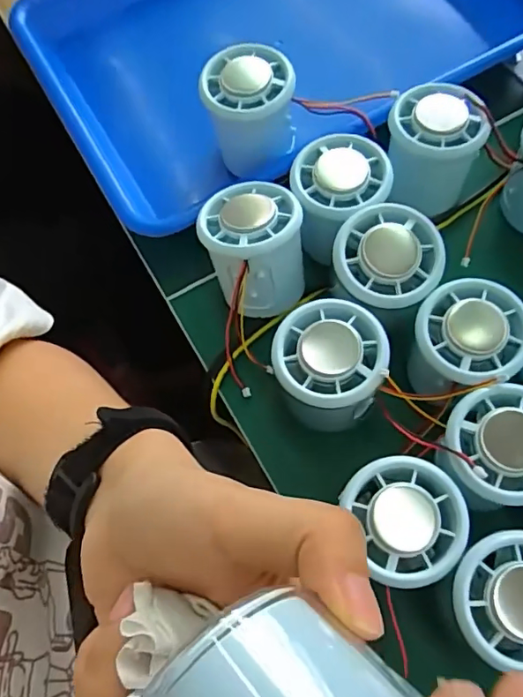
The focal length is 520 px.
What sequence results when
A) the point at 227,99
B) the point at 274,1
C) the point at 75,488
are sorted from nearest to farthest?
the point at 75,488 < the point at 227,99 < the point at 274,1

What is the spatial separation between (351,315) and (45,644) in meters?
0.233

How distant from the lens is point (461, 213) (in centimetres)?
34.1

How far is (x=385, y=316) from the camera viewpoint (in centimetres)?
26.8

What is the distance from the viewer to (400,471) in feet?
0.755

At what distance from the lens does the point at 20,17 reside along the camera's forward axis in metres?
0.427

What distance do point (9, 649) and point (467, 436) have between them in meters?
0.239

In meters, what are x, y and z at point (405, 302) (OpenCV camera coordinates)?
(0.074, -0.022, 0.264)

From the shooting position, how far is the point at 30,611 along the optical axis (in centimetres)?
25.7

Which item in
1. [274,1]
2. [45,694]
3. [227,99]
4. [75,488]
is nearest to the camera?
[75,488]

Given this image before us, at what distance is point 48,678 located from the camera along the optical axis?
0.262 metres

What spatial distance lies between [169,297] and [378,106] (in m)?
0.176

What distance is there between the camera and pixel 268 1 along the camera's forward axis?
48.3cm

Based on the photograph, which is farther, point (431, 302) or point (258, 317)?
point (258, 317)

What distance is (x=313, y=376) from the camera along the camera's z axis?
0.252m

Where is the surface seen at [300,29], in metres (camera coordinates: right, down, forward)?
(0.037, -0.274, 0.491)

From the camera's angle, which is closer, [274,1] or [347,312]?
[347,312]

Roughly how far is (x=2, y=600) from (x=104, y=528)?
0.102 metres

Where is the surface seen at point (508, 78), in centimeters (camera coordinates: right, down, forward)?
(18.7, -19.9, 40.3)

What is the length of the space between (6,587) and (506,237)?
36.2 cm

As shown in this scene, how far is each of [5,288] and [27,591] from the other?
194 millimetres

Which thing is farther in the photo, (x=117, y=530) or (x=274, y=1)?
(x=274, y=1)

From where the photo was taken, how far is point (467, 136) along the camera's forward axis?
299 millimetres
